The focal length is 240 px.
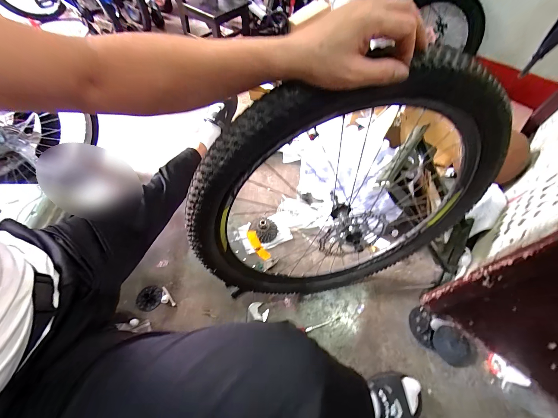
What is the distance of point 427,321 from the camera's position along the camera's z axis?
0.739 meters

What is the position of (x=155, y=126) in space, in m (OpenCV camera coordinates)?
(-0.572, -0.382, 1.130)

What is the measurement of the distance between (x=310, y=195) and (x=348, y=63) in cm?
72.1

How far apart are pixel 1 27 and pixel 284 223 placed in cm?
81.8

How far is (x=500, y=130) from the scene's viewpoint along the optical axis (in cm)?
42.2

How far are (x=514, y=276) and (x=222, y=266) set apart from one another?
0.612 meters

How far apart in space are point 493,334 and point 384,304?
272 millimetres

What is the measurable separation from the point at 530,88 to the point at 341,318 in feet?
4.112

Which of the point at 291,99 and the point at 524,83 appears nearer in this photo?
the point at 291,99

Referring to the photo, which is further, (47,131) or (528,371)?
(47,131)

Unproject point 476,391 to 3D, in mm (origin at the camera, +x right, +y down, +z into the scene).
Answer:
(526, 487, 655)

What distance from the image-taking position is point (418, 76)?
0.320m

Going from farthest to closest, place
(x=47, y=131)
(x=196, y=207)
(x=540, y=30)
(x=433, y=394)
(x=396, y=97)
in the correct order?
(x=540, y=30)
(x=47, y=131)
(x=433, y=394)
(x=196, y=207)
(x=396, y=97)

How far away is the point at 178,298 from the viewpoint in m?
0.764

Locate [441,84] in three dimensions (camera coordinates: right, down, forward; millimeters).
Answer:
(221, -169, 333)

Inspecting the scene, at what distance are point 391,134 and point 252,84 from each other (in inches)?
27.95

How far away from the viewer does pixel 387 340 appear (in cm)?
71.8

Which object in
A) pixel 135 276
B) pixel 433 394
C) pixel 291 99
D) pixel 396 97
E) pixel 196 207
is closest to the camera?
pixel 291 99

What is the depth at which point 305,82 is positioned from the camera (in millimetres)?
292

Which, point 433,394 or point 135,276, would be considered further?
point 135,276

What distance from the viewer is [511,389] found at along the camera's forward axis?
0.655 meters

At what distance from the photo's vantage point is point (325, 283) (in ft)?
2.520

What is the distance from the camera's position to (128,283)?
783mm
